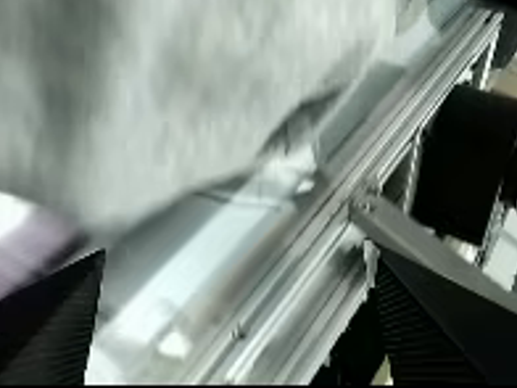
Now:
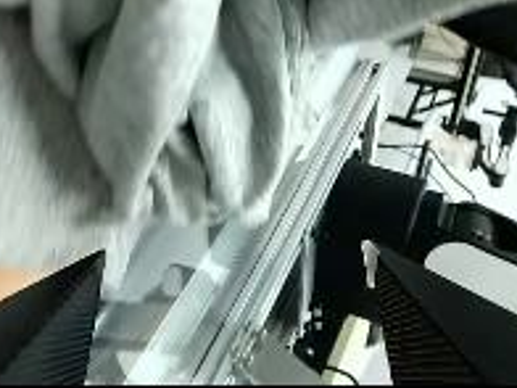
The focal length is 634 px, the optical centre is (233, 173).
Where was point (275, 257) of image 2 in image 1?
[390, 142]
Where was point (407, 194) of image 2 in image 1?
[515, 110]
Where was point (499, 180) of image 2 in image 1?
out of view
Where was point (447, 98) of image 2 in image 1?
out of view
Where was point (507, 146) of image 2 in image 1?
out of view
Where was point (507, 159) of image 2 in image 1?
out of view
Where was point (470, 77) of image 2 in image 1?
out of view
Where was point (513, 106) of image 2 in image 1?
out of view
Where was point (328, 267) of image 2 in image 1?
[431, 178]
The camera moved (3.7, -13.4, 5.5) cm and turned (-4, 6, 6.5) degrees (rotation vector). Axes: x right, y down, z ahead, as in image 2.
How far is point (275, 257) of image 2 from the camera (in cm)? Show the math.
Same point in image 1: (390, 142)
Lens distortion: small
Without the rotation = (390, 142) rotated by (4, -6, -6.5) degrees = (315, 85)
Shift in y = 85 - 257 = -172 px
Pixels from centre = 85 - 173 = -88 px
Depth = (focal length × move down - pixels from centre × move ahead) / shift = (634 × (-13.4) - (-88) × 5.5) / (-172) = (-8495.6 - (-484)) / (-172) = -8011.6 / (-172) = 46.6 cm
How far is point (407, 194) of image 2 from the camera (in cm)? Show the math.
Same point in image 1: (515, 110)
Lens distortion: small
Without the rotation = (515, 110) rotated by (4, -6, -6.5) degrees = (430, 41)
Shift in y = 41 - 194 = -153 px
Pixels from centre = 41 - 173 = -132 px
Depth = (focal length × move down - pixels from centre × move ahead) / shift = (634 × (-13.4) - (-132) × 5.5) / (-153) = (-8495.6 - (-726)) / (-153) = -7769.6 / (-153) = 50.8 cm
